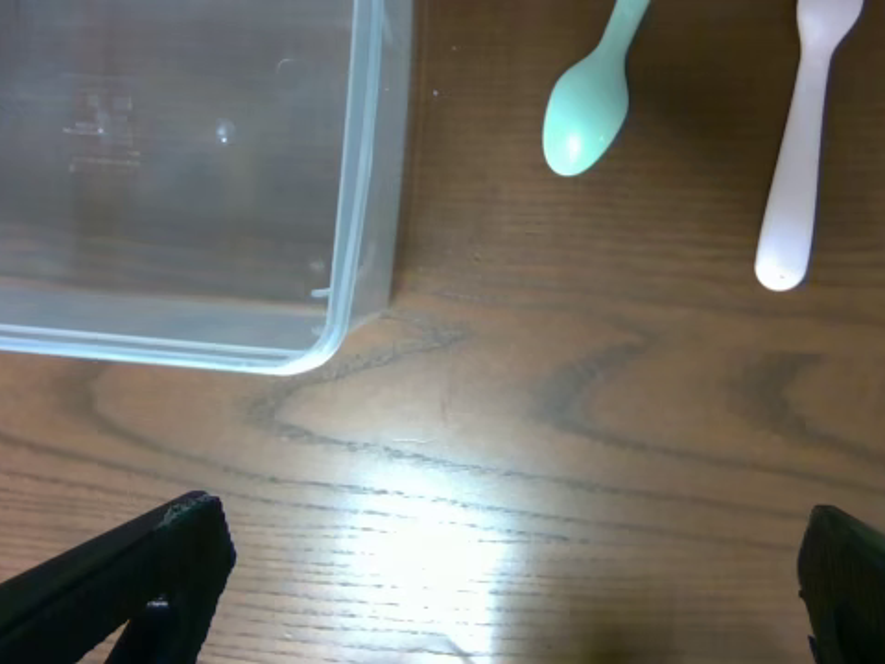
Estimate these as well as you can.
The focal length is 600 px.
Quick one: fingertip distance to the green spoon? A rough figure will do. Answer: about 212 millimetres
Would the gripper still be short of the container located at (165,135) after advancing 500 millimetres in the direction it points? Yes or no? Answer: no
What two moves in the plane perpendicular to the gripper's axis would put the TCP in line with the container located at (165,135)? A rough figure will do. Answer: left 162 millimetres; up 38 millimetres
